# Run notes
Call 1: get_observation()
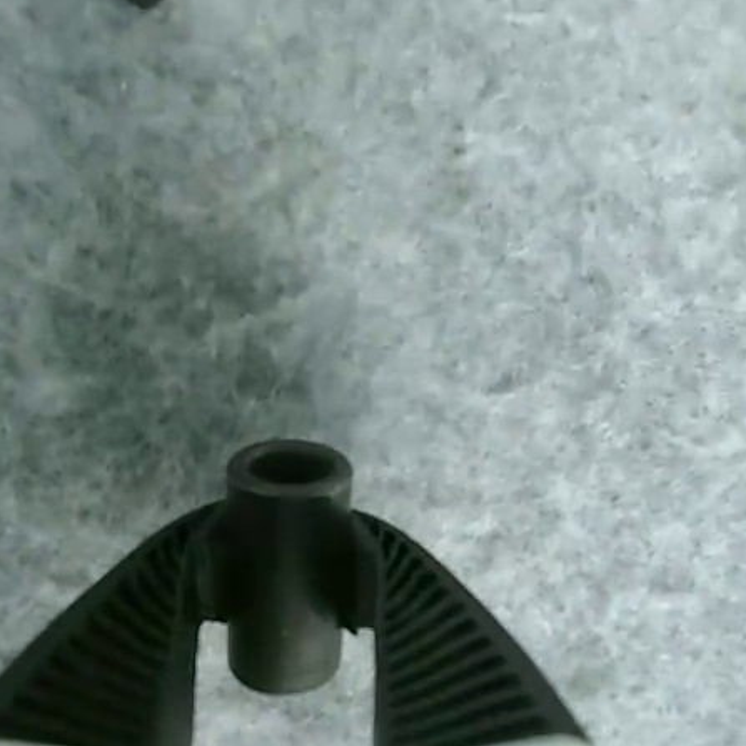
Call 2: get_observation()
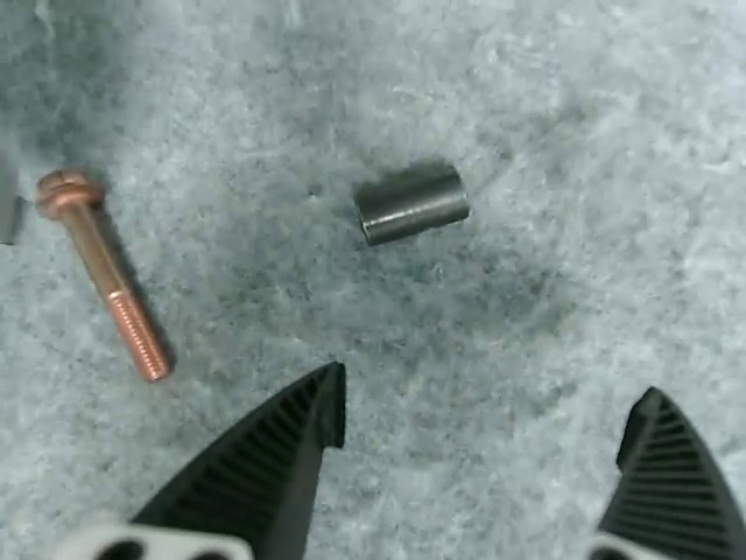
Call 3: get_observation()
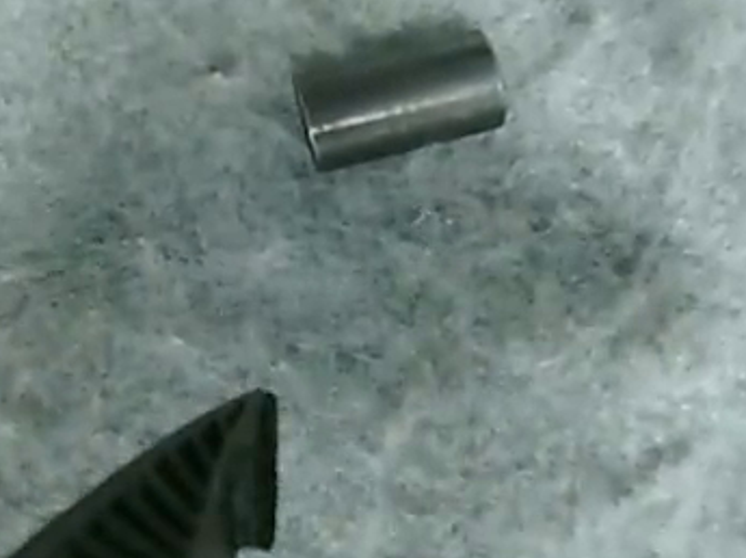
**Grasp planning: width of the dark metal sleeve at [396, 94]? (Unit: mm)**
34 millimetres.

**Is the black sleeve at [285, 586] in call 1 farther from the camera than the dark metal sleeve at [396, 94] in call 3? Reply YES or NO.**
NO.

